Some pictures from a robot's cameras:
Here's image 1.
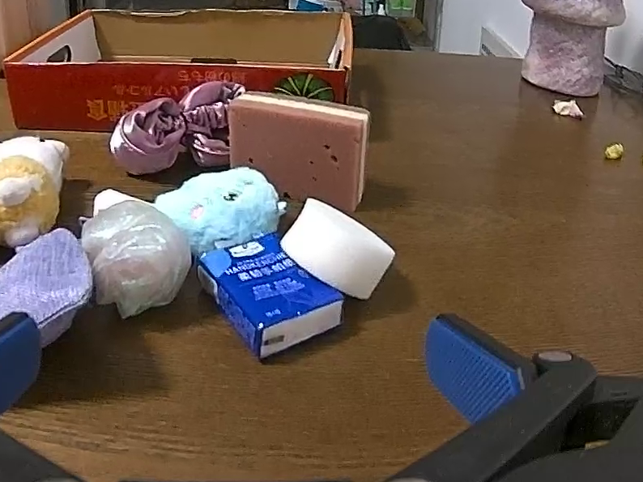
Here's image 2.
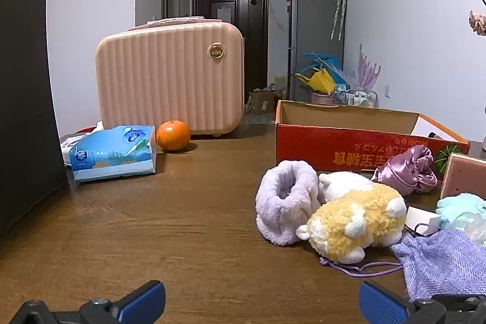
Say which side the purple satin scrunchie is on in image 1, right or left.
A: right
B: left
B
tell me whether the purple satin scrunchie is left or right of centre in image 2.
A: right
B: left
A
